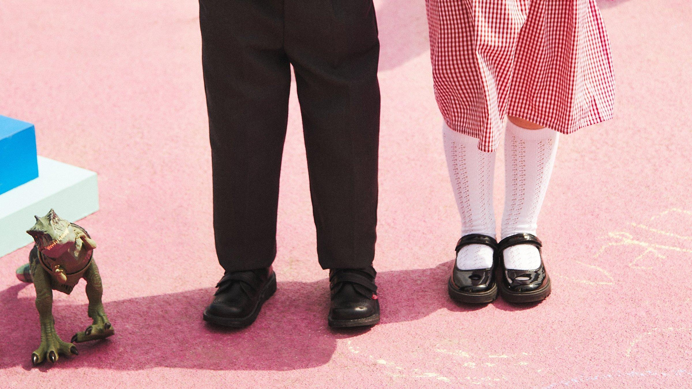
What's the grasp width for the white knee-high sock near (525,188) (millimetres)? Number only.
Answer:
61
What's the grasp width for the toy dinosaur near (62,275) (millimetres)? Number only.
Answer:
108
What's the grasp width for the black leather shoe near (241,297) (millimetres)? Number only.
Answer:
79
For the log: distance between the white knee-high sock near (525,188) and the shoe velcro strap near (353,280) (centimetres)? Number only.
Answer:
30.4
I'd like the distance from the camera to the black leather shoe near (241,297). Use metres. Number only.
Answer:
1.644
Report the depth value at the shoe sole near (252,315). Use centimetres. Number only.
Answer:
165.2
